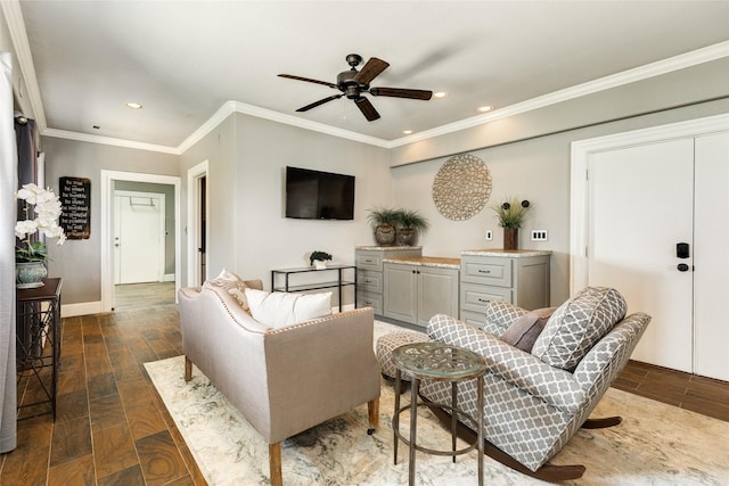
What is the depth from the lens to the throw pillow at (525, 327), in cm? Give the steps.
Opposite edges: (552, 307), (525, 352)
Physical size across the view: about 28.0 cm
Apparent size = sqrt((552 - 525)^2 + (352 - 307)^2) = 52 px
Focal length: about 340 px
Distance from the camera = focal length * physical size / apparent size = 340 * 28.0 / 52 = 183.1 cm
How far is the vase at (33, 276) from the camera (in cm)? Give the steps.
Opposite edges: (16, 274), (47, 274)
Physical size across the view: about 21.1 cm
Apparent size = 47 - 16 = 31 px
Distance from the camera = focal length * physical size / apparent size = 340 * 21.1 / 31 = 231.4 cm
